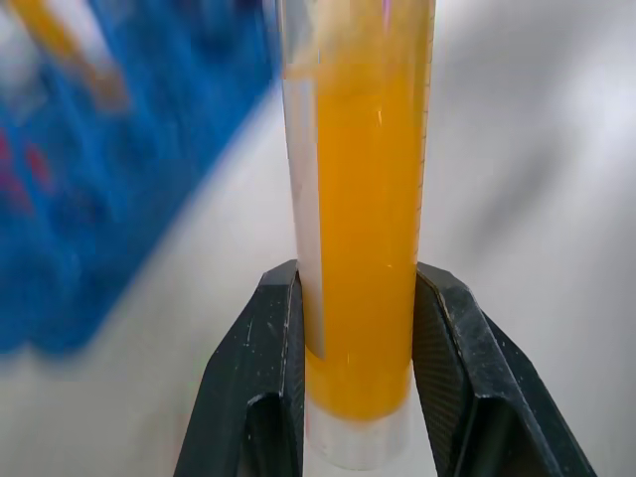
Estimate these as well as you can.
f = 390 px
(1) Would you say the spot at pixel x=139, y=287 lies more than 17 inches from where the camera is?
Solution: no
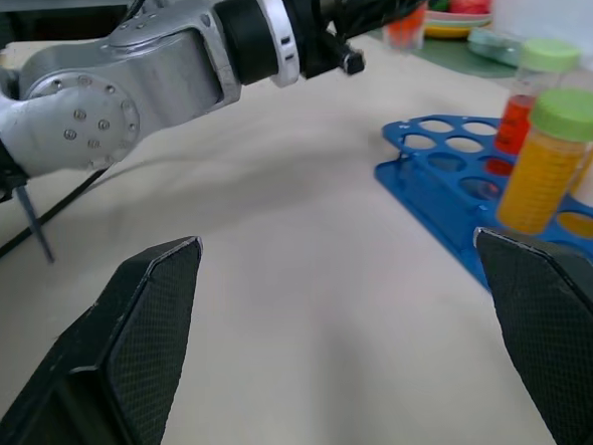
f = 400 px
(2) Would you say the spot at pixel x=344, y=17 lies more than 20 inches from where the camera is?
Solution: no
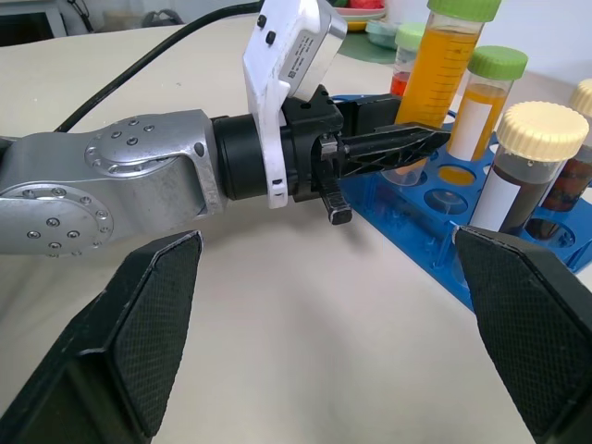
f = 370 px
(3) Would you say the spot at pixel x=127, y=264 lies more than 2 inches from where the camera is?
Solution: yes
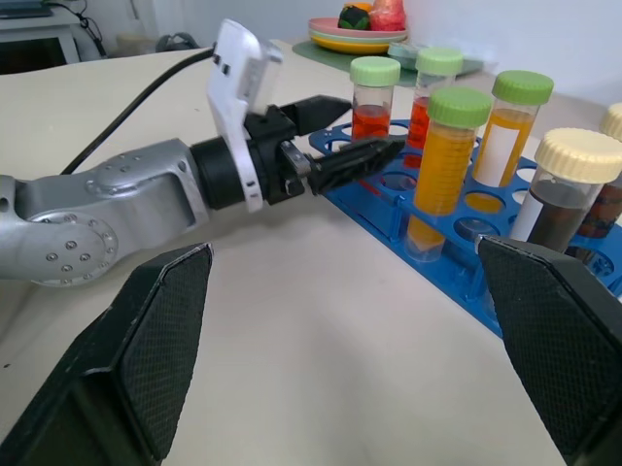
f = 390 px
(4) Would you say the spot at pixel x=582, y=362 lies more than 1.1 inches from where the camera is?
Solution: yes
